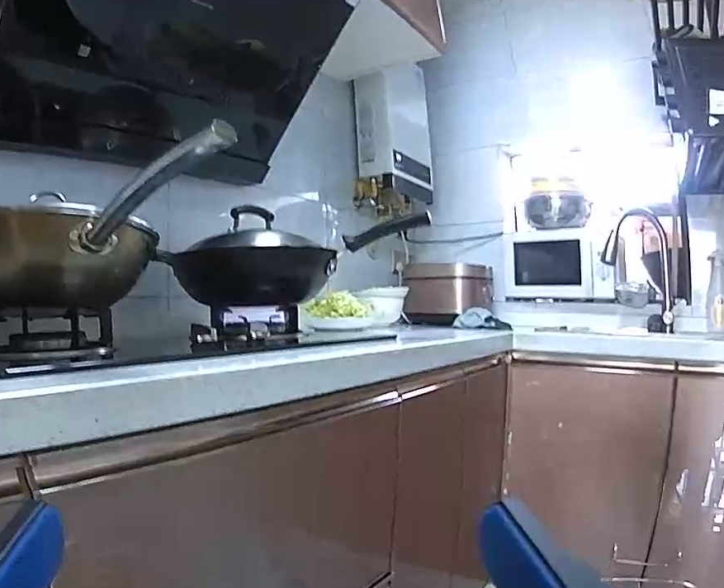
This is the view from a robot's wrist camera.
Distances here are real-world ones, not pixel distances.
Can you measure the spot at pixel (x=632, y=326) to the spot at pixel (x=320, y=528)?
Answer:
53.9 inches
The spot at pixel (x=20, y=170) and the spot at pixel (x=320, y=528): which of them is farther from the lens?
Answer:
the spot at pixel (x=20, y=170)
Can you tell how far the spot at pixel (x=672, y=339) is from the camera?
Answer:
40.9 inches
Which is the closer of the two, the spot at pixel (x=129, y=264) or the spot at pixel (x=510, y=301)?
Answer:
the spot at pixel (x=129, y=264)
